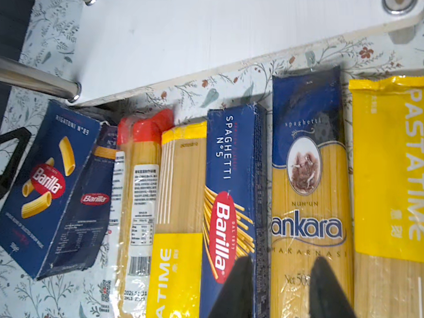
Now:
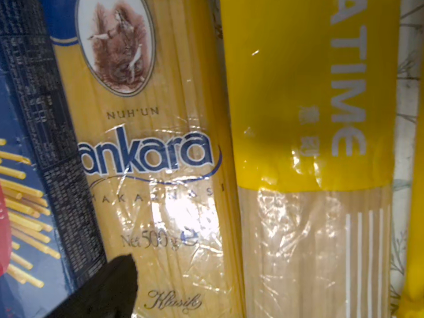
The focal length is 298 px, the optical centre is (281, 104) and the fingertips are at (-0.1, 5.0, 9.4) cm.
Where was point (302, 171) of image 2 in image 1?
[391, 245]
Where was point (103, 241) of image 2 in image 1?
[272, 278]
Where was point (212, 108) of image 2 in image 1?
[344, 208]
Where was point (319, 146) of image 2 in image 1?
[401, 232]
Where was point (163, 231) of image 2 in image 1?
[309, 275]
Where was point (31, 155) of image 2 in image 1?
[253, 218]
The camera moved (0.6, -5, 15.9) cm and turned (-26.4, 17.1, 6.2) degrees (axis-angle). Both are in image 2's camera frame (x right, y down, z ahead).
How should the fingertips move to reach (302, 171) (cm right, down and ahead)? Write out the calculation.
In image 1: (391, 245)
Lens distortion: small, but non-square pixels can throw off triangulation
Depth by eye ≈ 13.6 cm
Right of the camera ≈ 0.9 cm
Down from the camera ≈ 2.9 cm
From the fingertips = (right, down, depth) − fingertips = (0.9, 2.9, 13.6) − (-0.1, 5.0, 9.4) = (1.0, -2.1, 4.2) cm
Would closing now pinch that exact spot? no
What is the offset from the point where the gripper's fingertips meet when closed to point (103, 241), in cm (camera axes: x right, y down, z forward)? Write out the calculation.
In image 1: (272, 278)
Lens distortion: small
Without the rotation = (272, 278) rotated by (26.4, -17.1, -6.2) degrees = (196, 132)
Shift in y = 132 − 241 = -109 px
Pixels from centre = 132 − 104 = 28 px
Depth = (focal length × move down − pixels from centre × move ahead) ÷ shift = (298 × (-5) − 28 × 15.9) ÷ (-109) = (-1490 − 445.2) ÷ (-109) = -1935.2 ÷ (-109) = 17.8 cm
Right of the camera ≈ -10.6 cm
Down from the camera ≈ 7.7 cm
From the fingertips = (right, down, depth) − fingertips = (-10.6, 7.7, 17.8) − (-0.1, 5.0, 9.4) = (-10.5, 2.7, 8.4) cm
Would closing now pinch that exact spot? no
